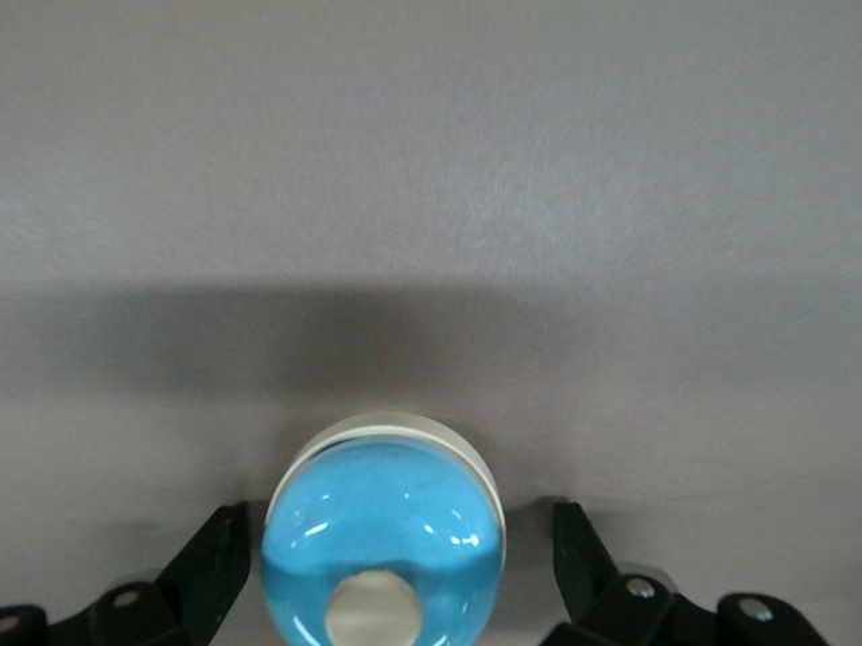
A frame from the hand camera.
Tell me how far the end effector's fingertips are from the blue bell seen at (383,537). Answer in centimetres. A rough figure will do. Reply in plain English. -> Close to 5 cm.
